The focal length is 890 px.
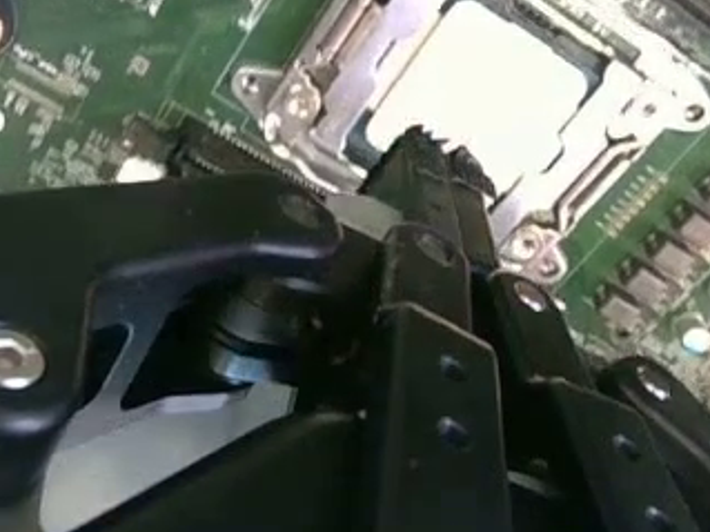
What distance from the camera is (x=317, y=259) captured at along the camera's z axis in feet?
0.350

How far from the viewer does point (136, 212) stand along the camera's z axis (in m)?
0.095

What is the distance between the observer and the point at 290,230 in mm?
107

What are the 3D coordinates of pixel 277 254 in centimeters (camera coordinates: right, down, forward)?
(-0.9, -0.1, 10.3)

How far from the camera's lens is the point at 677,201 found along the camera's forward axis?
8.96 inches

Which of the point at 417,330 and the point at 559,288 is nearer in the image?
the point at 417,330

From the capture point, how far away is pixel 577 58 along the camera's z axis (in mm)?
205

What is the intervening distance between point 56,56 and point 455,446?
0.566ft

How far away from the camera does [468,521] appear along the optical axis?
73mm

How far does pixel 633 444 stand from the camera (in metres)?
0.094

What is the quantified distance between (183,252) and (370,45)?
0.122 m

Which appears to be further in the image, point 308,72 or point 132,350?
point 308,72

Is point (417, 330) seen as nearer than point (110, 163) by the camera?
Yes

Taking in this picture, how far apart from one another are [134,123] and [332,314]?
5.15 inches

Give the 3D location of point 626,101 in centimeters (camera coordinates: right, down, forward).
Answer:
(6.5, -3.9, 20.8)

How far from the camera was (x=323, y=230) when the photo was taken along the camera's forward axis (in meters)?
0.111

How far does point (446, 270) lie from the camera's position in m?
0.118

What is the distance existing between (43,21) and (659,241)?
0.165 m

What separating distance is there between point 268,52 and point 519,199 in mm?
72

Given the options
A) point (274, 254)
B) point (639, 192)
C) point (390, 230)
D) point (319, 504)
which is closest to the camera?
point (319, 504)

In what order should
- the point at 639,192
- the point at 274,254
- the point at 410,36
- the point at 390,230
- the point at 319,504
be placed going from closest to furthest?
the point at 319,504, the point at 274,254, the point at 390,230, the point at 410,36, the point at 639,192

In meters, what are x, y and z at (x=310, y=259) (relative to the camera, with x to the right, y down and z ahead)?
(-0.005, -0.001, 0.106)

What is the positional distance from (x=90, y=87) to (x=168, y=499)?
17.0 cm
